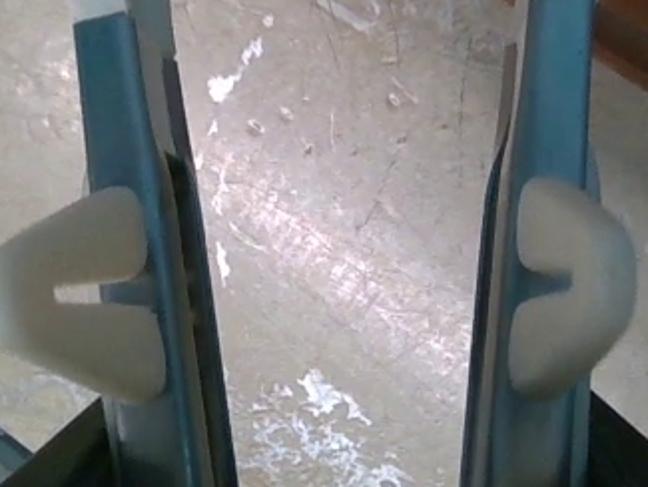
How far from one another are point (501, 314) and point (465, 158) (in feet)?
0.349

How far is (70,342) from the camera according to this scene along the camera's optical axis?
70 mm

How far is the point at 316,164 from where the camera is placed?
18.5 cm

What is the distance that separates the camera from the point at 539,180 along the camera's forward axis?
0.072 metres

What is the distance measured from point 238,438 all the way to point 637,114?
0.425ft

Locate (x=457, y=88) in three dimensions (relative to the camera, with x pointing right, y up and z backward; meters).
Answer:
(0.030, 0.034, -0.170)

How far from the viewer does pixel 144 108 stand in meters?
0.080

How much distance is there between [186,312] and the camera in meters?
0.079

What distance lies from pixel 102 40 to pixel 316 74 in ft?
0.333

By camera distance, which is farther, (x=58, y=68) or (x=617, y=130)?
(x=58, y=68)

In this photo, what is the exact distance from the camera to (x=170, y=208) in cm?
8.0

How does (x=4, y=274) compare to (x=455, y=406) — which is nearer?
(x=4, y=274)

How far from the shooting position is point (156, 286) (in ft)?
0.254

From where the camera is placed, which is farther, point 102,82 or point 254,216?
point 254,216

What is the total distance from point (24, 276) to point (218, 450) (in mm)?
26

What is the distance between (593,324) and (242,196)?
0.138 m

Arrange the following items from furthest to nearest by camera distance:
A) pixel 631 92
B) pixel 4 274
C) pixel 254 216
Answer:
pixel 254 216, pixel 631 92, pixel 4 274

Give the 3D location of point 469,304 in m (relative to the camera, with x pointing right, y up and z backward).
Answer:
(0.034, -0.014, -0.185)

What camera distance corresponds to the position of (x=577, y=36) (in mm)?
71

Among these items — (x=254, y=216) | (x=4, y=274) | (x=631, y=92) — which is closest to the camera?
(x=4, y=274)

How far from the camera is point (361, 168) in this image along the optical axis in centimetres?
18.2

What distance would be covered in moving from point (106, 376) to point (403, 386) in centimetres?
13.2

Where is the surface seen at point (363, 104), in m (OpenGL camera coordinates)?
(0.009, 0.032, -0.177)
